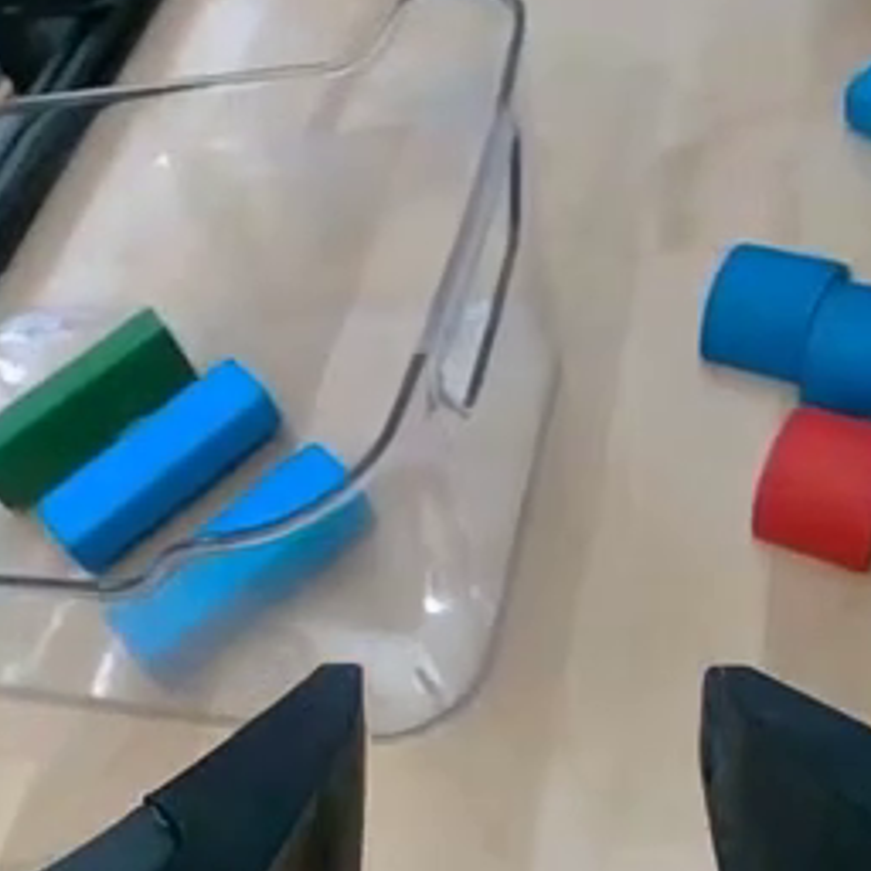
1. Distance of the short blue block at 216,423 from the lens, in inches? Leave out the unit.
13
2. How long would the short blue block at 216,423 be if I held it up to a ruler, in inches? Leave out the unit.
3
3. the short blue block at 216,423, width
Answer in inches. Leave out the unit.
1
